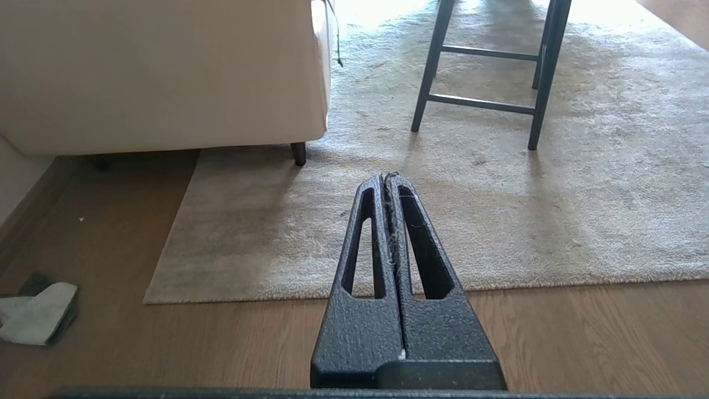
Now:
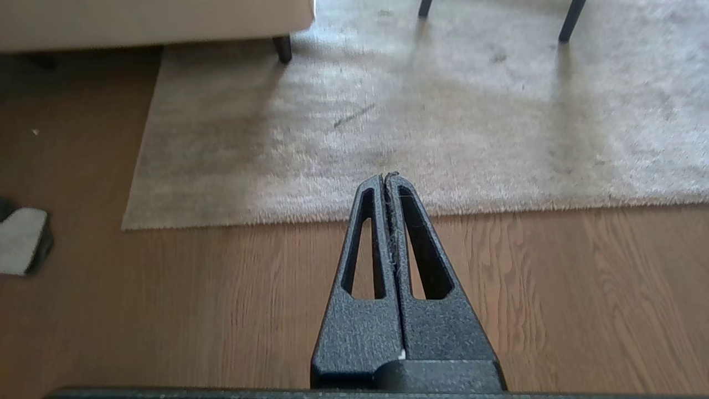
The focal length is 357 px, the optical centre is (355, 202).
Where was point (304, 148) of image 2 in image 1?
[313, 234]
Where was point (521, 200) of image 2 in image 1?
[509, 278]
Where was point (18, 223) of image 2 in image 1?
[50, 295]
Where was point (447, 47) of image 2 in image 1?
[435, 154]
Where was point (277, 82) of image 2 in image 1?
[292, 181]
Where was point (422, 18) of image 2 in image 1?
[414, 132]
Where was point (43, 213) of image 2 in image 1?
[74, 287]
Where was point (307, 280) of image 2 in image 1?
[312, 352]
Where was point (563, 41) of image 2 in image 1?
[531, 149]
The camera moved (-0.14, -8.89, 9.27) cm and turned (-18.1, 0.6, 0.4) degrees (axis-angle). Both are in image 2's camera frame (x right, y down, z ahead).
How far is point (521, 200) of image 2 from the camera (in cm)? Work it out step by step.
Match in image 1: (509, 278)
Lens distortion: small
Corrected for the turn = (509, 278) rotated by (18.1, -0.6, -0.4) degrees = (502, 163)
Parallax in y = 163 - 200 = -37 px
Pixels from centre = 163 - 202 = -39 px
Depth = (focal length * move down - pixels from centre * move ahead) / parallax = (357 * (-8.89) - (-39) * 9.27) / (-37) = (-3173.73 - (-361.53)) / (-37) = -2812.2 / (-37) = 76.0 cm
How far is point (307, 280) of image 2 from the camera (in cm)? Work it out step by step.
Match in image 1: (312, 352)
Lens distortion: small
Corrected for the turn = (312, 352) rotated by (18.1, -0.6, -0.4) degrees = (312, 232)
Parallax in y = 232 - 280 = -48 px
Pixels from centre = 232 - 202 = 30 px
Depth = (focal length * move down - pixels from centre * move ahead) / parallax = (357 * (-8.89) - 30 * 9.27) / (-48) = (-3173.73 - 278.1) / (-48) = -3451.83 / (-48) = 71.9 cm
